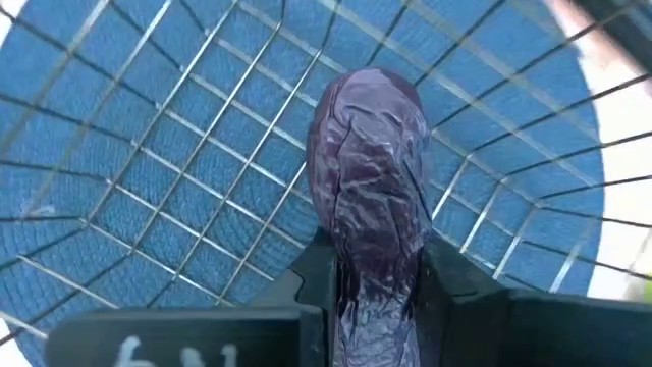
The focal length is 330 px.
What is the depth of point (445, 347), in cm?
6.4
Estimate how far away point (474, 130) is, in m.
0.21
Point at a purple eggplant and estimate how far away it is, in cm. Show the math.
Pixel: (367, 164)
Edge pixels: (318, 220), (429, 216)
Size in pixels = sqrt((429 - 318)**2 + (220 - 216)**2) = 111 px
True size ~ 3.0 cm
Distance = focal length * true size / size in pixels = 330 * 3.0 / 111 = 8.9 cm
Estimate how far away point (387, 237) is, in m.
0.09
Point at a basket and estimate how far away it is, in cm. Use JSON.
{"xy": [184, 173], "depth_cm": 19.4}
